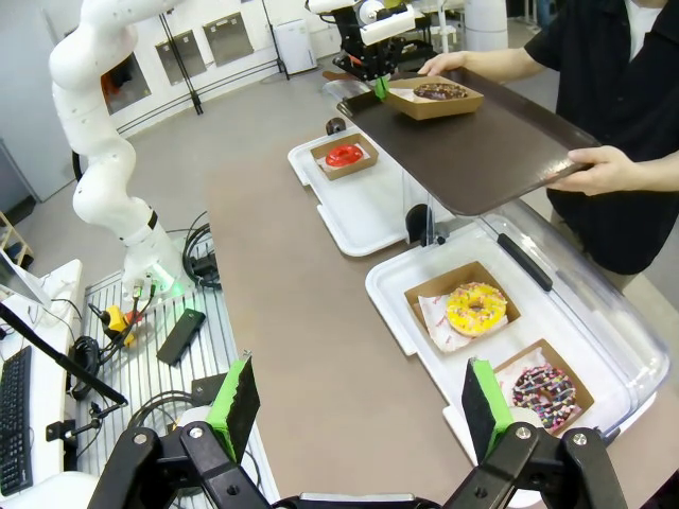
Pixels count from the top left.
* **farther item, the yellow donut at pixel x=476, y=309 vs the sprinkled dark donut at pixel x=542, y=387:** the yellow donut
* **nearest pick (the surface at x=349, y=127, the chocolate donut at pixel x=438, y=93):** the chocolate donut at pixel x=438, y=93
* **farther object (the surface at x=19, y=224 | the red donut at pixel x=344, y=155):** the surface at x=19, y=224
